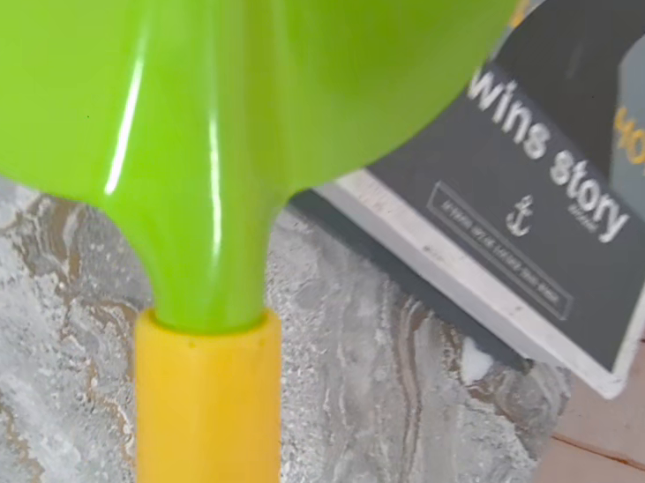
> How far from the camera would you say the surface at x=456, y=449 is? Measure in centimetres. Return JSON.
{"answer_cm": 28.3}
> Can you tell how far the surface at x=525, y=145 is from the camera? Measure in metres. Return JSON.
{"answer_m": 0.236}
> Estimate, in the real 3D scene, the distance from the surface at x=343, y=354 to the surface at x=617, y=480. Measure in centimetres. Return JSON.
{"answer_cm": 18.8}
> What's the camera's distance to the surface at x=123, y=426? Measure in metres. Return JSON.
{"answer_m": 0.193}
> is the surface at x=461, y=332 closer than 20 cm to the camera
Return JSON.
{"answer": false}
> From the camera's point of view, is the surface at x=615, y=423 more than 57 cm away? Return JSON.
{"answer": false}
